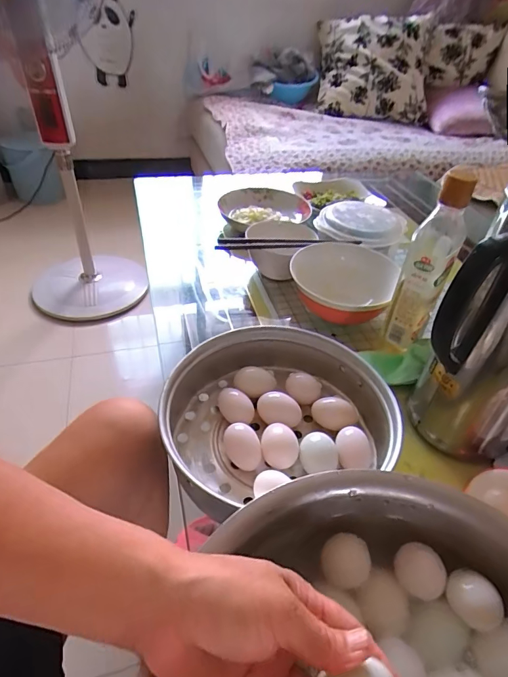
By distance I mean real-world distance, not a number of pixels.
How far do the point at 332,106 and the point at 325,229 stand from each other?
134.0 cm

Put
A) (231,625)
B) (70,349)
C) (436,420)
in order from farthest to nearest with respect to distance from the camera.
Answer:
1. (70,349)
2. (436,420)
3. (231,625)

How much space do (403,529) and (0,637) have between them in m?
0.427

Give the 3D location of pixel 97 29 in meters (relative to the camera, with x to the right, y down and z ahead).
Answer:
(-0.685, -1.352, 1.825)

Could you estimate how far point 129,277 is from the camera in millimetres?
1537

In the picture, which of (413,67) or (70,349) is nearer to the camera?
(70,349)

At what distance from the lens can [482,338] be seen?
0.412 meters

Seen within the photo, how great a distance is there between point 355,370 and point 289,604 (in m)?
0.309

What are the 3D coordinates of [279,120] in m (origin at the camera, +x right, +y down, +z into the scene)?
(0.102, -0.862, 1.648)

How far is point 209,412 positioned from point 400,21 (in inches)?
78.91

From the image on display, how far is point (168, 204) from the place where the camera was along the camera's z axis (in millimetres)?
1143

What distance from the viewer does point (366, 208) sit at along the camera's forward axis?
0.773 m

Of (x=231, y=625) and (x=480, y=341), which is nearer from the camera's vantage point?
(x=231, y=625)

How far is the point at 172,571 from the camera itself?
0.742 ft

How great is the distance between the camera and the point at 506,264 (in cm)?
35.9

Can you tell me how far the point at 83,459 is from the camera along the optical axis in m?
0.473

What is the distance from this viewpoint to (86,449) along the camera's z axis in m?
0.477

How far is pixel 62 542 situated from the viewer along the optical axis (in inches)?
9.64

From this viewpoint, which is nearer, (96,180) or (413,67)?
(413,67)

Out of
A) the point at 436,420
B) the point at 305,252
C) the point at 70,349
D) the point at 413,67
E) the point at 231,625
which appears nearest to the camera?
the point at 231,625

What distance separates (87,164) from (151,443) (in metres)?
2.019

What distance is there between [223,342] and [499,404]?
31.4cm

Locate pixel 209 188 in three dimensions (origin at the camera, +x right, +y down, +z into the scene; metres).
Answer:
(-0.120, -0.402, 1.118)
